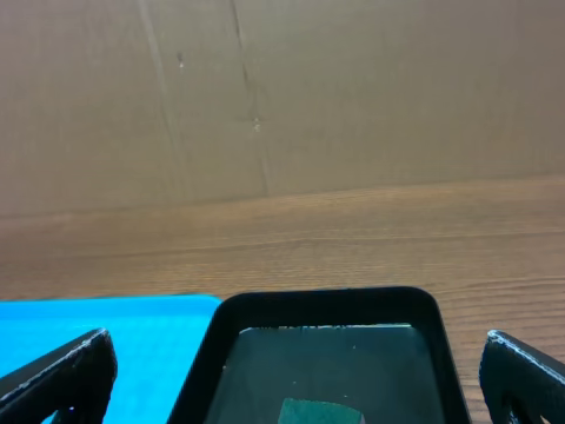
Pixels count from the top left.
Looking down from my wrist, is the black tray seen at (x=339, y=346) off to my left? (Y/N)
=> N.
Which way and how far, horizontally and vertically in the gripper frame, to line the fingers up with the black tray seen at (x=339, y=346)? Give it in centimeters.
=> 3.7 cm right, then 17.3 cm down.
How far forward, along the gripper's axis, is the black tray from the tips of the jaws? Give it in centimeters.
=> 17.9 cm.
